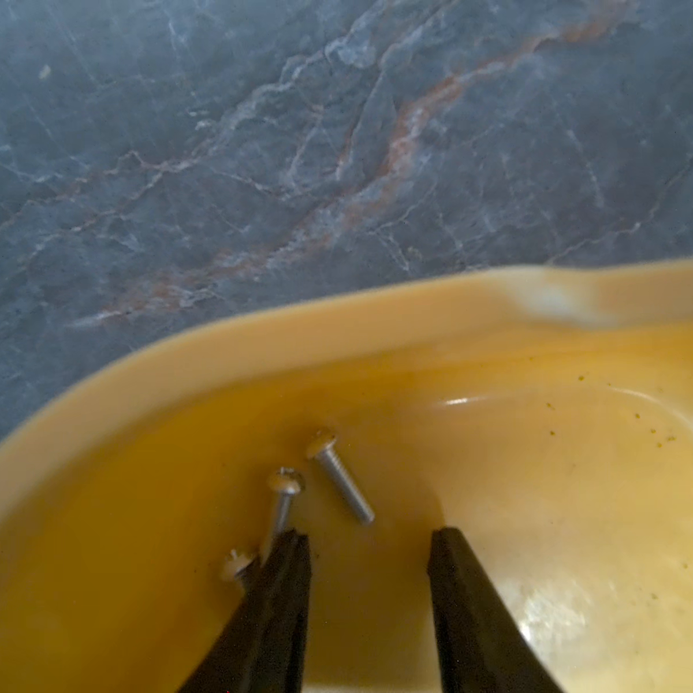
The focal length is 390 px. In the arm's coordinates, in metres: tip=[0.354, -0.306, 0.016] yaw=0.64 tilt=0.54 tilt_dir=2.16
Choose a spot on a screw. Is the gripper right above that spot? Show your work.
Screw: at (321, 449)
Going straight down, the gripper lands at: (362, 553)
Gap right in the image ≈ -0.010 m
Gap up in the image ≈ 0.025 m
Image right, in the arm's axes = (cos(yaw), sin(yaw)) = (cos(0.64), sin(0.64)) = (0.802, 0.597)
Image up, in the arm's axes = (-sin(yaw), cos(yaw)) = (-0.597, 0.802)
Move = gap right × image right + gap up × image up = -0.010 × (0.802, 0.597) + 0.025 × (-0.597, 0.802) = (-0.023, 0.014) m
New position = tip + move = (0.354, -0.306) + (-0.023, 0.014) = (0.331, -0.292) m
Distance to move = √((-0.023)² + 0.014²) = 0.027 m
Lined up (within 0.02 m)? 0.027 ≥ 0.02, so no
